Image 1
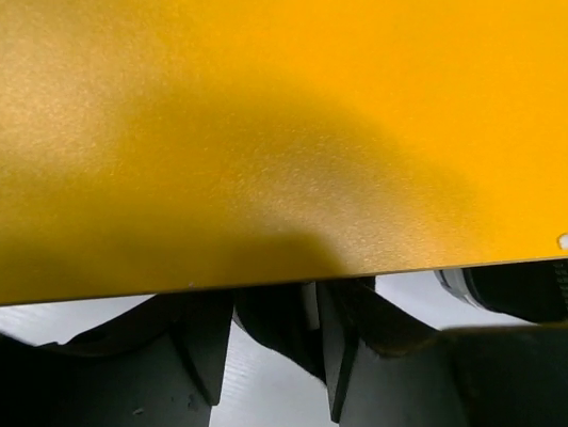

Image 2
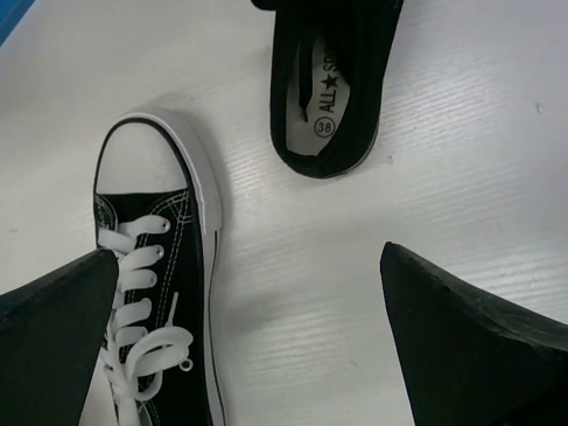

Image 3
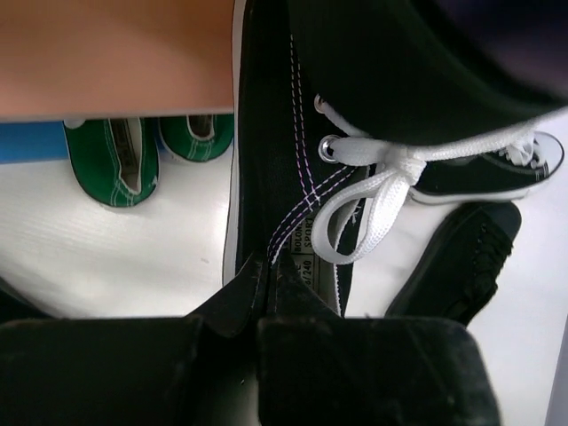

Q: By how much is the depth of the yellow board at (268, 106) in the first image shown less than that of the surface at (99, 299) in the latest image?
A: 10 in.
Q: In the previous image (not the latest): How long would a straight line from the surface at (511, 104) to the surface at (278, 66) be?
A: Approximately 6 in.
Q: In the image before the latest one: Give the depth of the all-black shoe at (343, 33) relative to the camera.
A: Approximately 10 in.
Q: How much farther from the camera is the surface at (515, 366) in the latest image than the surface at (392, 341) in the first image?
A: 17 in.
